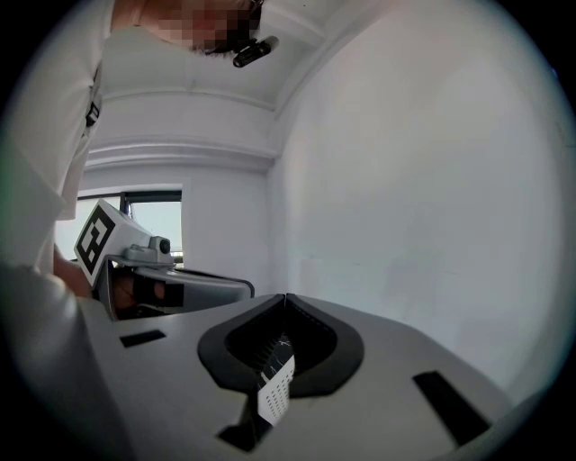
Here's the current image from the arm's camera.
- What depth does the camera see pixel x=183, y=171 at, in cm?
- 131.4 centimeters.
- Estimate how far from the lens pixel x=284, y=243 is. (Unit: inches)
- 55.6 inches.
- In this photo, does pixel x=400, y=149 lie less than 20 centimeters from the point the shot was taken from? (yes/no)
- No.
